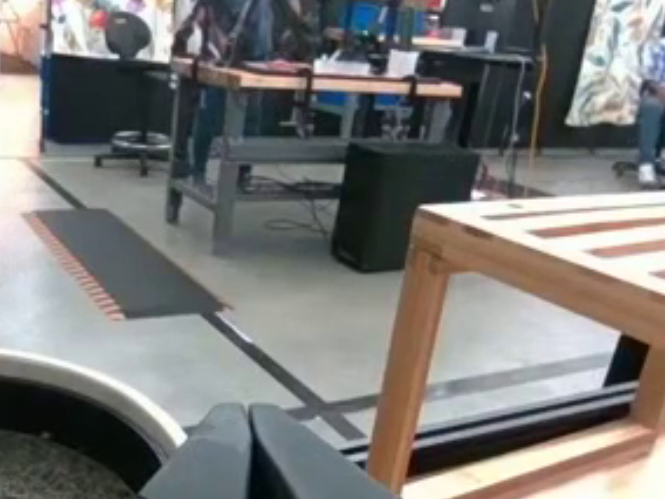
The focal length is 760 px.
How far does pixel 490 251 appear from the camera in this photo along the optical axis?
1.050ft

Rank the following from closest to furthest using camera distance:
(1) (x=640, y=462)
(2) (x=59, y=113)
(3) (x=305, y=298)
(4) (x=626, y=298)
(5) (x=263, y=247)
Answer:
(4) (x=626, y=298)
(1) (x=640, y=462)
(3) (x=305, y=298)
(5) (x=263, y=247)
(2) (x=59, y=113)

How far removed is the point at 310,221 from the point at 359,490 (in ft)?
14.397

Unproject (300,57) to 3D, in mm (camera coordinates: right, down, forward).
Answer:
(-156, -849, 3477)

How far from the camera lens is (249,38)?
11.241ft

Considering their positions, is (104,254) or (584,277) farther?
(104,254)

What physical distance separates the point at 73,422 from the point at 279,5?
332.6 cm

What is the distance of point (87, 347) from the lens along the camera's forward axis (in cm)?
246.1

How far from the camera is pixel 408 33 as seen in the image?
3.884m

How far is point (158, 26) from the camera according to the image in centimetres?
468.0

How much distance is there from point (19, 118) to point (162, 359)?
3.304 meters

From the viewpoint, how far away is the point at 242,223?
422.9 centimetres

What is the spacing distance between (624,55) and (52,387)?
20.256 ft

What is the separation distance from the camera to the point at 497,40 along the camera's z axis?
452.3cm

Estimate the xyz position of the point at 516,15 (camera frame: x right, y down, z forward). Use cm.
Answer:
(97.1, -127.4, 453.0)

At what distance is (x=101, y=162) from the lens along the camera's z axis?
5.218 m

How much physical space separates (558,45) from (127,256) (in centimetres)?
362.3

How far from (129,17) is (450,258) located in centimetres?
467.3

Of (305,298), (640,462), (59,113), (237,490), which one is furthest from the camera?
(59,113)

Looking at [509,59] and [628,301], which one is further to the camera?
[509,59]

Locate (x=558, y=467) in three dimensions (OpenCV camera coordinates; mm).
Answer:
(136, 135, 492)

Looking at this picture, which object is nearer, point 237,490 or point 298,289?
point 237,490

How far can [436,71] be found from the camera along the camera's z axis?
4.108m
